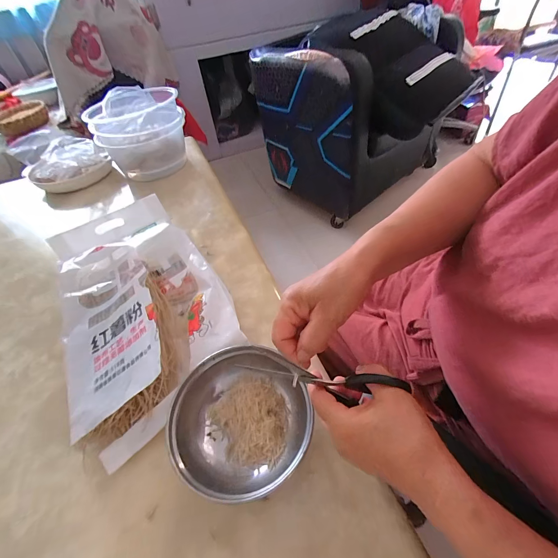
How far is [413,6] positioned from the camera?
1.159 meters

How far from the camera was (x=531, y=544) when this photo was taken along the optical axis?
17.8 cm

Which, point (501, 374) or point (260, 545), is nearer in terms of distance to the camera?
point (501, 374)

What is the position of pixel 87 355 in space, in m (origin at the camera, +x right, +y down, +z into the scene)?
(-0.251, 0.100, 0.378)

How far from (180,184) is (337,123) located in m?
0.589

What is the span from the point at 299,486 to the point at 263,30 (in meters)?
2.040

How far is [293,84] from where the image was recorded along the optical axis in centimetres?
105.2

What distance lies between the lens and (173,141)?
2.434ft

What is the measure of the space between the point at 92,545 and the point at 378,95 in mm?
1359

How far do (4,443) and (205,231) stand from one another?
43.2 centimetres

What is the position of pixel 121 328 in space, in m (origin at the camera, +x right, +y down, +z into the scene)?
(-0.209, 0.065, 0.383)

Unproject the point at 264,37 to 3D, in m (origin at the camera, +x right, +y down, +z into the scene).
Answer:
(-0.079, -1.342, 1.606)

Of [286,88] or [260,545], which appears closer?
[260,545]

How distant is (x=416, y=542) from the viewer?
10.63 inches

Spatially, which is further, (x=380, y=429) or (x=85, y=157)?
(x=85, y=157)

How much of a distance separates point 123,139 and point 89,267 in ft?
1.170

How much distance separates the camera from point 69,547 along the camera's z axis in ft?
0.943

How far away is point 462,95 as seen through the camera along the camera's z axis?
0.991m

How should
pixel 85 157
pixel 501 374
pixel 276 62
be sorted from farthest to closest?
1. pixel 276 62
2. pixel 85 157
3. pixel 501 374

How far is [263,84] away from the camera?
112.4cm

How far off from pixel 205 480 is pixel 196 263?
0.302 meters

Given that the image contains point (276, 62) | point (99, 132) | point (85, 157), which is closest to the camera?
point (99, 132)

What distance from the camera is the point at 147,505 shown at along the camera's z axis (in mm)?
305
